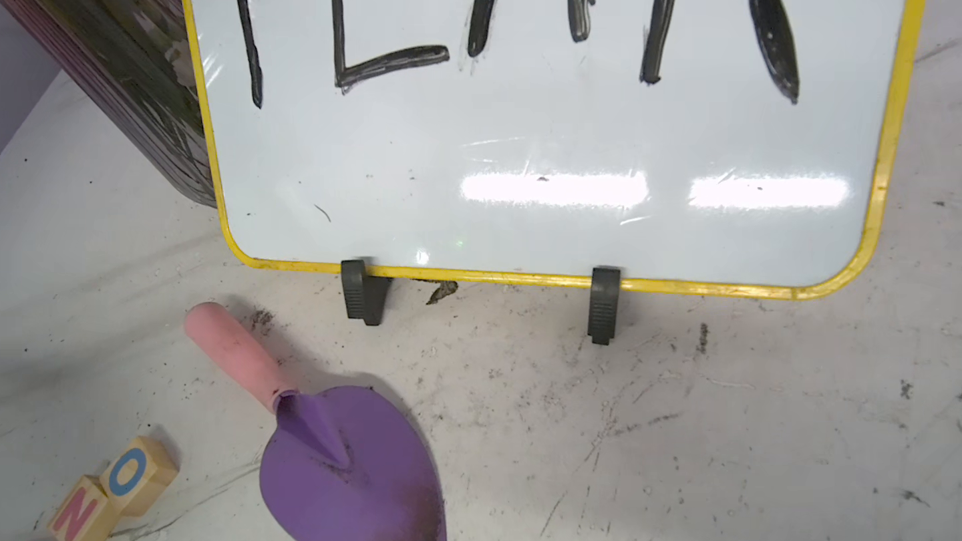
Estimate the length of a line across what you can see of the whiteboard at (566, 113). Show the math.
Actual size: about 36.3 cm
Edges: (204, 113), (900, 113)
Size in the image = 900 - 204 = 696 px
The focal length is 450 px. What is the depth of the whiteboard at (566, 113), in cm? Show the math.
Distance = focal length * actual size / size in the image = 450 * 36.3 / 696 = 23.5 cm
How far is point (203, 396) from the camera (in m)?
0.286
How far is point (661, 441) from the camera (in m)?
0.214
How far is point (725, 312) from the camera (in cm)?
23.2
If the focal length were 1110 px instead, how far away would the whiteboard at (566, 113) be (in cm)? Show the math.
Distance = focal length * actual size / size in the image = 1110 * 36.3 / 696 = 57.9 cm
